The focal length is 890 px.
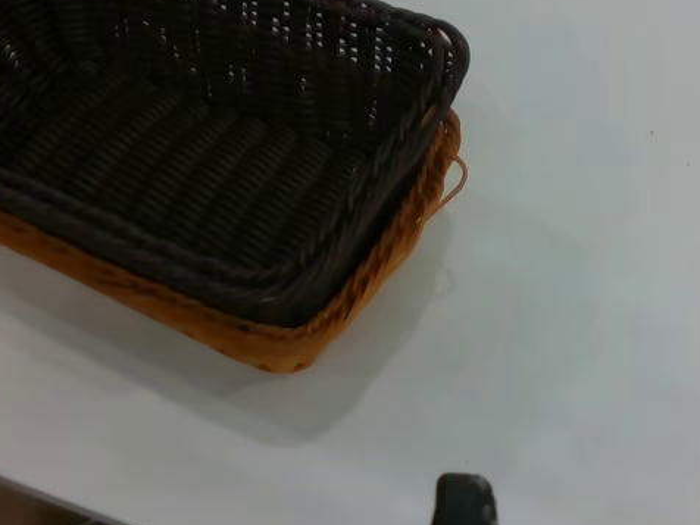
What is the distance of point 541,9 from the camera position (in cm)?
71.5

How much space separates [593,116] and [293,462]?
0.333m

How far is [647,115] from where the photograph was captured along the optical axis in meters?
0.643

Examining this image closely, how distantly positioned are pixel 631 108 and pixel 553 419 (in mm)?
260

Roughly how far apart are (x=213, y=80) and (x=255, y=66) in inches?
1.60

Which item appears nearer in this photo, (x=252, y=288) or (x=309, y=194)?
(x=252, y=288)

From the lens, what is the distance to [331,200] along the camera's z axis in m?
0.576

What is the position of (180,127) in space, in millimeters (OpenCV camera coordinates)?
(-116, -93, 622)

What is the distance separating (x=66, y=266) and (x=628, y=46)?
1.472 feet

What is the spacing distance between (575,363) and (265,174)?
0.235 meters

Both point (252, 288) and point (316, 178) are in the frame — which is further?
point (316, 178)

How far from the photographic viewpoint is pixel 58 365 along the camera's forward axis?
1.757 feet

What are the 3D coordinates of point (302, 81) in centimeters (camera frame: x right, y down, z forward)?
(-3.0, -11.6, 58.0)

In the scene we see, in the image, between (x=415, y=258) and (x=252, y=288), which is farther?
(x=415, y=258)

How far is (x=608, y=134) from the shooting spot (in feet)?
2.078

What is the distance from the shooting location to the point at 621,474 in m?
0.491

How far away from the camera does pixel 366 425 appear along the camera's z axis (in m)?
0.510

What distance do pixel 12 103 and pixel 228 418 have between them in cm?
27.1

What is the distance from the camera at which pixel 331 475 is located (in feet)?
1.619

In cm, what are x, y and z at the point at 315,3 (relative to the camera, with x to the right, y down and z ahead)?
(-2.0, -15.2, 53.5)

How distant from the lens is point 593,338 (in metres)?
0.539
